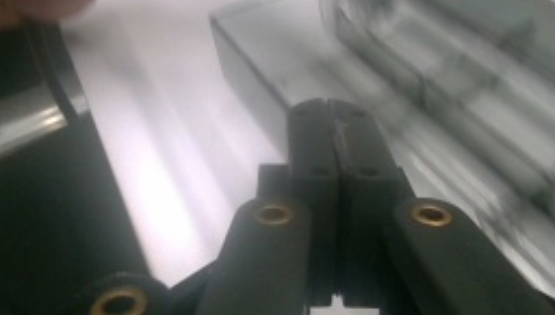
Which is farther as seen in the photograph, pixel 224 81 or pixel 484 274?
pixel 224 81

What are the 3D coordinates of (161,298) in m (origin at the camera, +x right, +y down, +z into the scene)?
(-0.014, 0.017, 0.059)

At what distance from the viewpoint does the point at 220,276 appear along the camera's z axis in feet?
0.20

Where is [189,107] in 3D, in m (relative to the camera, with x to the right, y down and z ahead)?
(-0.041, -0.024, 0.221)

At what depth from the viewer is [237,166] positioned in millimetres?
195

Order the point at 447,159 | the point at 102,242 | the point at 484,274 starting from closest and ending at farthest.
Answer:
the point at 484,274
the point at 447,159
the point at 102,242

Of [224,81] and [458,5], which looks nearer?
[224,81]

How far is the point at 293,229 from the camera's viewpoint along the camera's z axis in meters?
0.07

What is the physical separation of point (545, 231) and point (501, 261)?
0.384 ft

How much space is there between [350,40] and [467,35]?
5.9 cm

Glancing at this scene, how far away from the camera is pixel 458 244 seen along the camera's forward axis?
0.209 ft

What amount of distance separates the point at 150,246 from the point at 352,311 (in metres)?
0.07

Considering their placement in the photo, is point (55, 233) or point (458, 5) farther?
point (55, 233)

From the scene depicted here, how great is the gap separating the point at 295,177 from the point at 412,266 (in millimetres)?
25

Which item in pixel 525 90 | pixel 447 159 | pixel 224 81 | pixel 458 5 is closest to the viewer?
pixel 447 159

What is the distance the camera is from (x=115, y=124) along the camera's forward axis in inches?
8.65

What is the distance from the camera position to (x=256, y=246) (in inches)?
2.59

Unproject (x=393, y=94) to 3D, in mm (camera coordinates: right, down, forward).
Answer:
(52, -29, 210)

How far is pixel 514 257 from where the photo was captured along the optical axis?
0.15m

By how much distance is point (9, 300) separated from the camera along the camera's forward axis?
27.1cm

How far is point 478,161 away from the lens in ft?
0.59

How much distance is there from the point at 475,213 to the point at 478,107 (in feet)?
0.18
